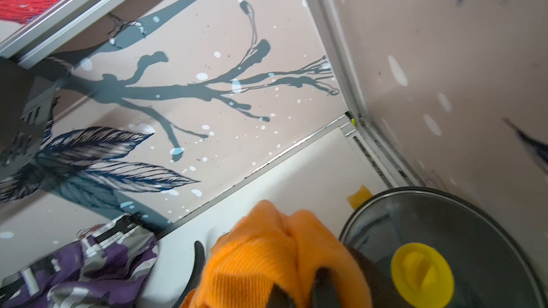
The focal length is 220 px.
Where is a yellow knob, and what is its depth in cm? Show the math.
Pixel: (421, 275)
Edges: (402, 297), (443, 256)
Apparent size = √((443 - 402)² + (297 - 256)²) = 58 px
Physical size ≈ 4.9 cm
Depth = focal length × physical size / apparent size = 220 × 4.9 / 58 = 18.6 cm
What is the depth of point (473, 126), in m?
0.16
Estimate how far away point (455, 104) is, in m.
0.17
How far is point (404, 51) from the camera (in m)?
0.20
